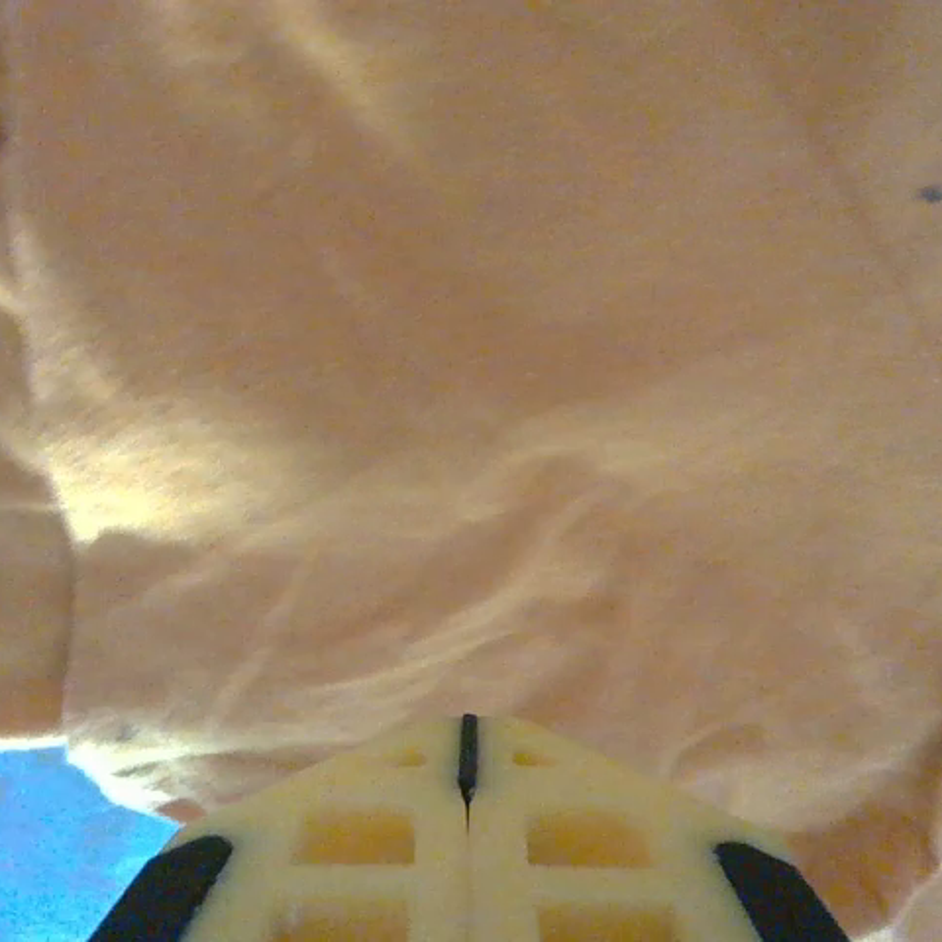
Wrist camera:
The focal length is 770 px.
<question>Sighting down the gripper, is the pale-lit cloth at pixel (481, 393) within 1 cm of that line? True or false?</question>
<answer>False.</answer>
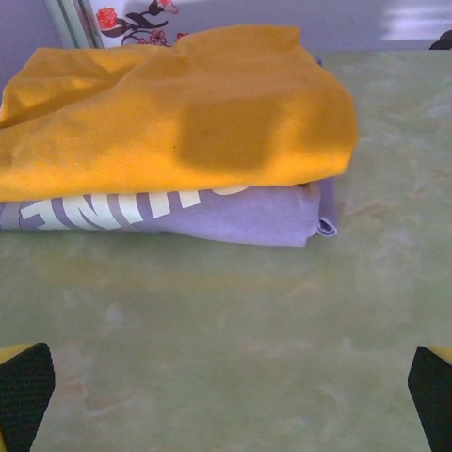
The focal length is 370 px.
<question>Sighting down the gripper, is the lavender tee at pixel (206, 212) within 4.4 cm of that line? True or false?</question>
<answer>True.</answer>
